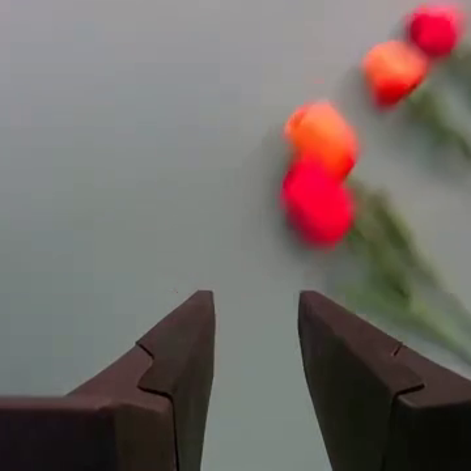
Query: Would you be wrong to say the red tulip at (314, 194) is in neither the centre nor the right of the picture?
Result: yes
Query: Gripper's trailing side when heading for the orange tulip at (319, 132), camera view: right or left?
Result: left
